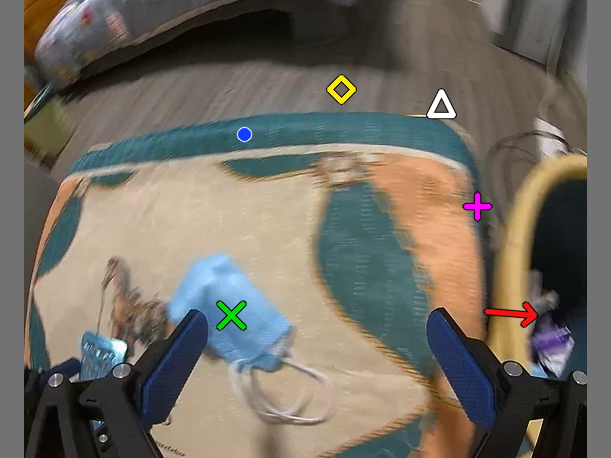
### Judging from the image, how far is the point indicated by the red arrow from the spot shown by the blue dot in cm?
They're about 34.9cm apart.

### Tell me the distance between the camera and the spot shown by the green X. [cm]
Somewhere near 15.5cm.

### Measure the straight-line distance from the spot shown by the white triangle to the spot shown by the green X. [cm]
Estimated: 61.7cm.

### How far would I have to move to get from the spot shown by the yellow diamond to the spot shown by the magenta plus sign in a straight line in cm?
Best guess: 51.8cm.

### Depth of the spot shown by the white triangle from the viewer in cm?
Approximately 52.6cm.

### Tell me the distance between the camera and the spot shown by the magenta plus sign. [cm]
It's roughly 18.0cm from the lens.

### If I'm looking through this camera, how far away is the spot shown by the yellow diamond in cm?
58.8cm or so.

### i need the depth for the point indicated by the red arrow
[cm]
It's roughly 20.8cm from the lens.

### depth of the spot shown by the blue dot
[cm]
Somewhere near 22.2cm.

